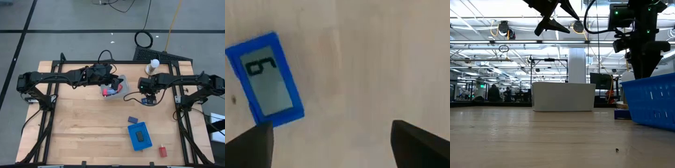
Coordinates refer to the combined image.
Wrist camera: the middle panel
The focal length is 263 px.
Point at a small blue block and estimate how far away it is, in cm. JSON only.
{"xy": [262, 80], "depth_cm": 17.2}
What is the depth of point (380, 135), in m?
0.212
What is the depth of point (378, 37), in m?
0.190
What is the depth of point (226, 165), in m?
0.067
